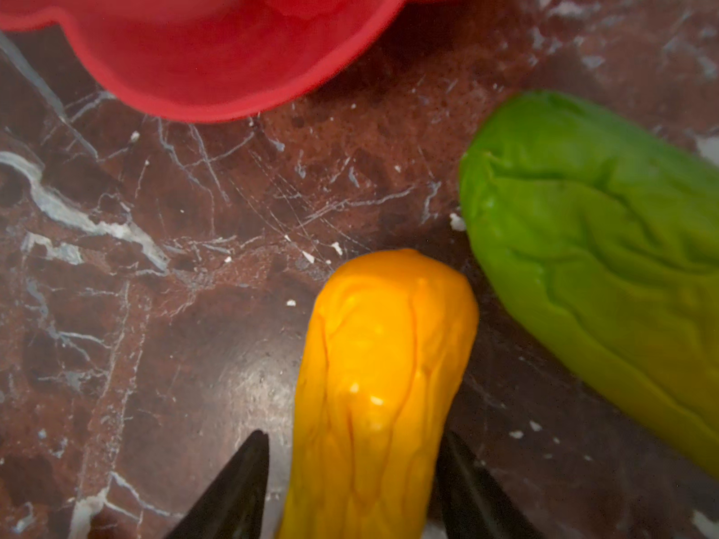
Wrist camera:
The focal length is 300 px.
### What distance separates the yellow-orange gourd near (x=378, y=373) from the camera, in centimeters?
approximately 6.5 centimeters

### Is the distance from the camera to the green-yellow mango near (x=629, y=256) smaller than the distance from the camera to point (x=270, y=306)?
yes

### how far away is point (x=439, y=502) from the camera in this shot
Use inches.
approximately 3.9 inches

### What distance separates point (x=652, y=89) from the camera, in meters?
approximately 0.095 meters

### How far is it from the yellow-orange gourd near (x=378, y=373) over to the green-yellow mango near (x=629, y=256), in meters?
approximately 0.049 meters

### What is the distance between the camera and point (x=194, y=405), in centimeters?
approximately 11.8 centimeters

